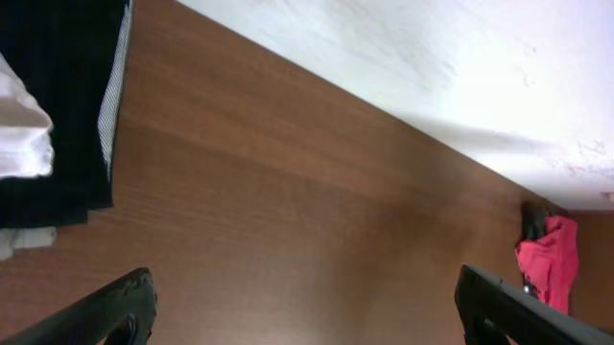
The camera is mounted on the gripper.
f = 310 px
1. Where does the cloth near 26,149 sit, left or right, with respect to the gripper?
Should be left.
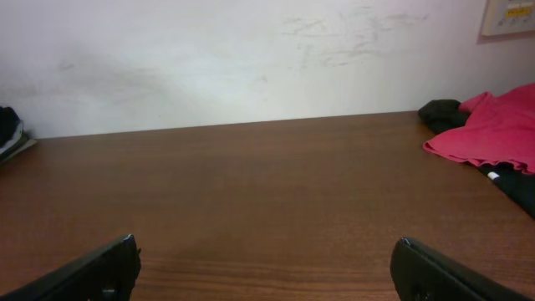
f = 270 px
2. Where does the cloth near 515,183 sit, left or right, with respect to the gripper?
Should be right.
